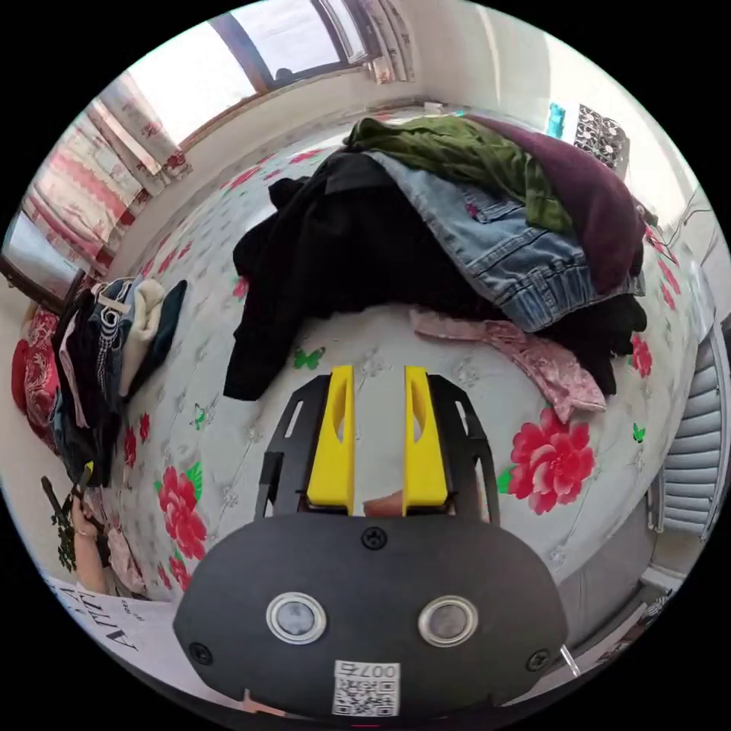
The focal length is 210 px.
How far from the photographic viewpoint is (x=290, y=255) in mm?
301

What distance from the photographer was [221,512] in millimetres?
303

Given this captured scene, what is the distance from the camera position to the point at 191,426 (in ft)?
1.240

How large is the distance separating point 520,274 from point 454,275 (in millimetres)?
88

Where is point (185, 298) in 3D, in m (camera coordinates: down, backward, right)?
(-0.248, -0.540, -0.619)

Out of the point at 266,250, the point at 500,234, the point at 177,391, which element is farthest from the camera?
the point at 177,391

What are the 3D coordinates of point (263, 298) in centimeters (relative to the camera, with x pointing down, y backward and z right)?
(-12.3, -31.7, -17.4)

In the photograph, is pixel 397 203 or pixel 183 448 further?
pixel 183 448

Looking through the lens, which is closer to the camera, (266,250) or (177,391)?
(266,250)

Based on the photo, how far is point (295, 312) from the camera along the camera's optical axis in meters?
0.322

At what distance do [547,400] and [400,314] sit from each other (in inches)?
10.51

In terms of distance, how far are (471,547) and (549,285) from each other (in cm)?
29.2

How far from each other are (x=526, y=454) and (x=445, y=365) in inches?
6.95

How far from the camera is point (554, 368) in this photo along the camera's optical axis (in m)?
0.239

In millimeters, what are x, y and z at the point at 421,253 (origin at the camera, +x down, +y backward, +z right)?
(-162, -259, 73)

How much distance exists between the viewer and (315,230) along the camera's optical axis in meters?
0.271

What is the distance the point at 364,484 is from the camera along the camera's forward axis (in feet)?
0.908

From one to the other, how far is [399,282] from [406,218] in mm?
94

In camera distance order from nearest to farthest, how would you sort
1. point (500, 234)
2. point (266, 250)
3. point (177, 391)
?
point (500, 234)
point (266, 250)
point (177, 391)

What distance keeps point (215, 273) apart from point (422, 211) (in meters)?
0.624

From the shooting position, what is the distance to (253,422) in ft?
1.114

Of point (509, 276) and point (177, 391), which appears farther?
point (177, 391)

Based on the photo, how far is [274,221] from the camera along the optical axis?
0.300 meters
